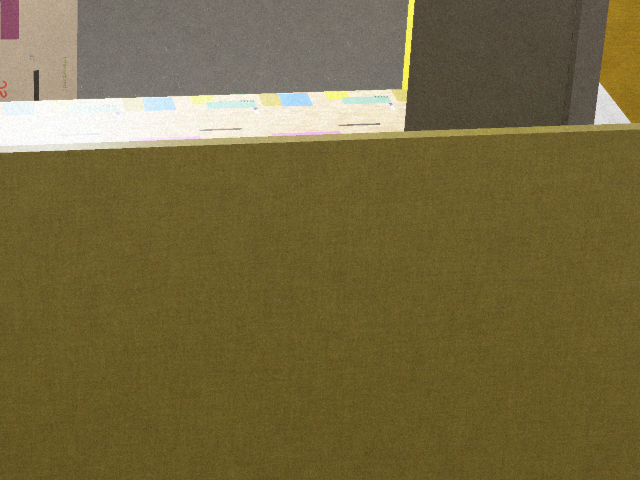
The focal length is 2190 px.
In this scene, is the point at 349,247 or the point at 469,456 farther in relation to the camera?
the point at 469,456

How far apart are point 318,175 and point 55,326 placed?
1.303ft

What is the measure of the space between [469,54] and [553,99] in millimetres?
143

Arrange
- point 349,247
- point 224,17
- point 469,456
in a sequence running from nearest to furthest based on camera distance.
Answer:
point 349,247, point 469,456, point 224,17

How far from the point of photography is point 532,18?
3.194m

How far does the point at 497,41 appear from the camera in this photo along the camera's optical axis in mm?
3231

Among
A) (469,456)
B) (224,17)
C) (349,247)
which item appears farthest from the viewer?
(224,17)

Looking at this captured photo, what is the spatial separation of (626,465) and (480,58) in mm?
637

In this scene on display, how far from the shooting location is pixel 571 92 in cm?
322.1

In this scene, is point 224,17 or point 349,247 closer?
point 349,247

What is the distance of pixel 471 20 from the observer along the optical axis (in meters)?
3.234

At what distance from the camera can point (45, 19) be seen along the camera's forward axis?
4713 mm

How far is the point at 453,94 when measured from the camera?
10.816 ft

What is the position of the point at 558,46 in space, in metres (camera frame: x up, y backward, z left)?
(0.283, -3.195, -0.349)

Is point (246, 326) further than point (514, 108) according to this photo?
No

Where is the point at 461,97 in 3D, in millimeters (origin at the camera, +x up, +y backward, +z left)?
(215, -3293, -213)

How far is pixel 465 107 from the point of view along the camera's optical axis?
10.819ft

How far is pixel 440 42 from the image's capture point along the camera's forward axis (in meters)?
3.270

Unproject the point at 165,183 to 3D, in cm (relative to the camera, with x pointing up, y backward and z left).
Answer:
(7.2, -279.5, 19.8)

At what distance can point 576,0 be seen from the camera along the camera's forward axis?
3157mm

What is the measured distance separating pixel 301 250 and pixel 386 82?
131.24 inches

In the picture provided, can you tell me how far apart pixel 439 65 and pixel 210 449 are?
0.703 meters

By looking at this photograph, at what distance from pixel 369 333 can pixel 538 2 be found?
1.892ft
